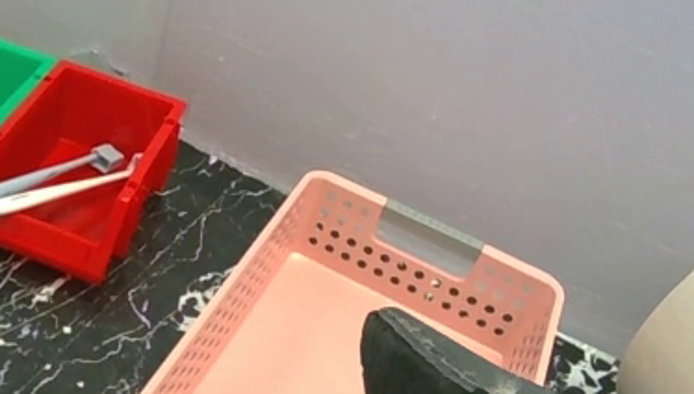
In this image, is pixel (119, 99) over 14 in away from the camera? (Y/N)
Answer:
Y
Measure pixel (474, 158) to pixel (312, 209), straight line. No need to be exact. Tell me briefly.
Answer:
Somewhere around 5 in.
Work out how far pixel (674, 270) is from the camera's viewpoint. No need to be exact. Tell me briefly.
Answer:
I'd say 27 in.
If you measured straight from pixel (71, 123) to pixel (674, 270) with a ruler, what would you get? No need to be exact. Tell me briefly.
Answer:
It's about 20 in.
20 in: is pixel (71, 123) farther than that from the camera? (Y/N)
Answer:
Y
is the camera less than 20 in away from pixel (474, 158)
(Y/N)
Answer:
N
How far is pixel (199, 274) from me, looking through this camera? No need to be exact. Tell me briefly.
Answer:
25 in or so.
